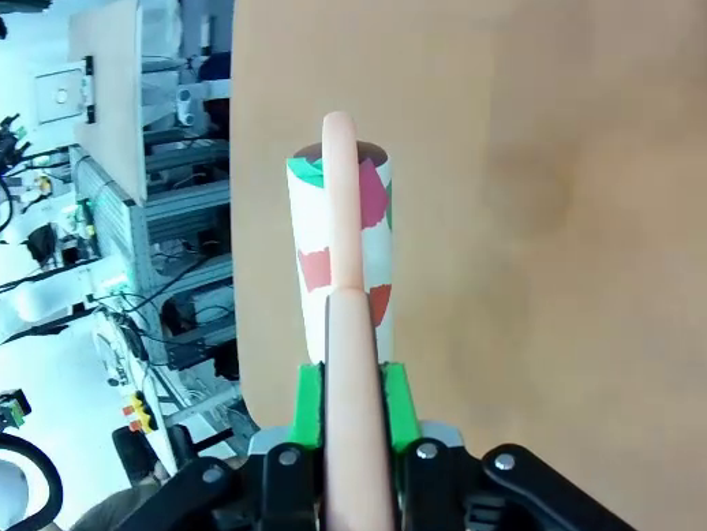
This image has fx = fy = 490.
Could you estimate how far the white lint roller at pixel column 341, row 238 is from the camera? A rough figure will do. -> 7 in
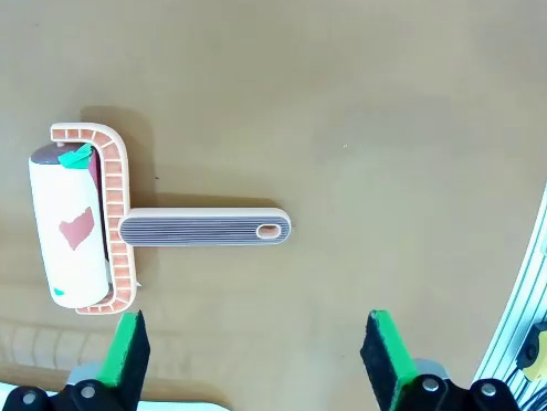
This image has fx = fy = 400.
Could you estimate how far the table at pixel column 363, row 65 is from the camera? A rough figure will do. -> 10 in
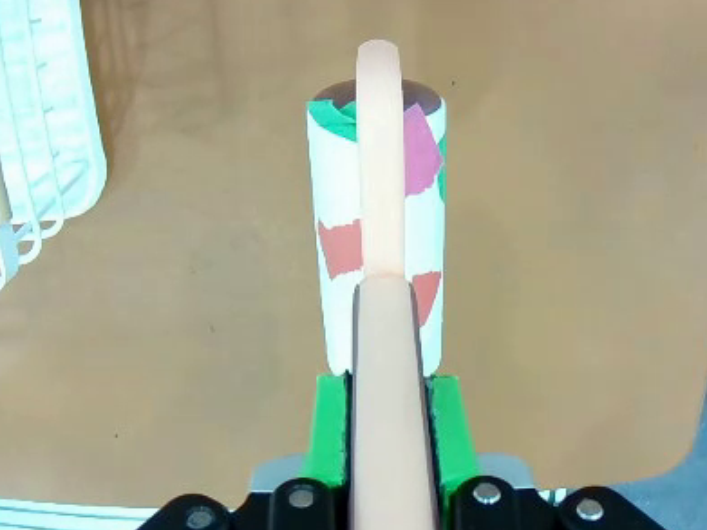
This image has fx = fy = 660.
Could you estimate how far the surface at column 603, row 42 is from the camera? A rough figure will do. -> 13 in
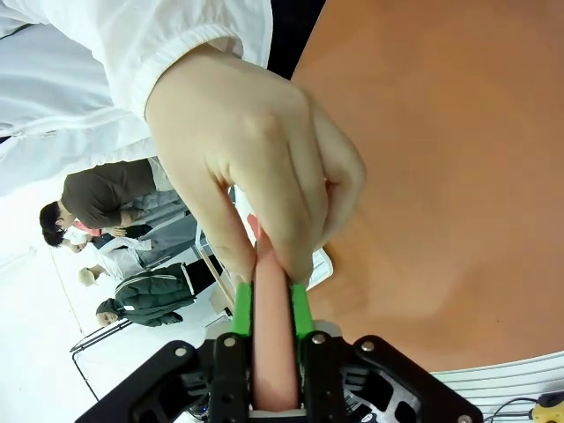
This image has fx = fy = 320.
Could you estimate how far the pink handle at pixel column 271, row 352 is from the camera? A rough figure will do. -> 4 in
